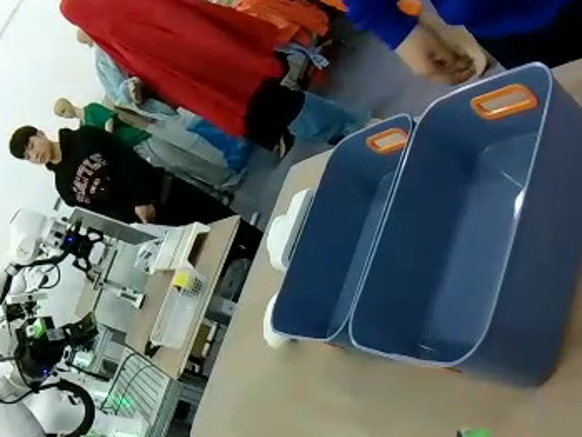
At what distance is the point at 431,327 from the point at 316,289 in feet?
0.702

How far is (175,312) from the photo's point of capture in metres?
2.041

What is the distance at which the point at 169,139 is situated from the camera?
4.488 metres

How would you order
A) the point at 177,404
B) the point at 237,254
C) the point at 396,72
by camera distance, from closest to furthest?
the point at 177,404
the point at 237,254
the point at 396,72

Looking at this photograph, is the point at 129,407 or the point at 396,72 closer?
the point at 129,407

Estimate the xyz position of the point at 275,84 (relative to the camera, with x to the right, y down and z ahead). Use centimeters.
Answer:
(-6.5, -61.0, 270.1)

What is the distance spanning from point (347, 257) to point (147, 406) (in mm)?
1440

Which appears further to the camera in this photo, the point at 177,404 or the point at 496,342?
the point at 177,404

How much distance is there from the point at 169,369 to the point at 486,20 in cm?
156.3

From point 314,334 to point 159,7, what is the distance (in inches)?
76.31

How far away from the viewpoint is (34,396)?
101.3 centimetres

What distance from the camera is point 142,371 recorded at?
87.88 inches

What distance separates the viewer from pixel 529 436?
442 millimetres

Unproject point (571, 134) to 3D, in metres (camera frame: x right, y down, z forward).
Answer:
(0.235, -0.075, 0.471)

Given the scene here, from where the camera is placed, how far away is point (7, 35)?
16.133 ft

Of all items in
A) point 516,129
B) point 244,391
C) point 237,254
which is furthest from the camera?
point 237,254

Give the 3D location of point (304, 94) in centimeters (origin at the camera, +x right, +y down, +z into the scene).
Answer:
(6.5, -59.0, 283.0)

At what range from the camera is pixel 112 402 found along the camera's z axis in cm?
242.4

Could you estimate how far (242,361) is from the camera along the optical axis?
1.033 m

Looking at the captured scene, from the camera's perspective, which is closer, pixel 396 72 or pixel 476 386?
pixel 476 386

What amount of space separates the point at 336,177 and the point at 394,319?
0.881ft

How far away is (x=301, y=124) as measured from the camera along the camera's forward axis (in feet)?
9.586

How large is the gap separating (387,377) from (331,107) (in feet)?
7.810
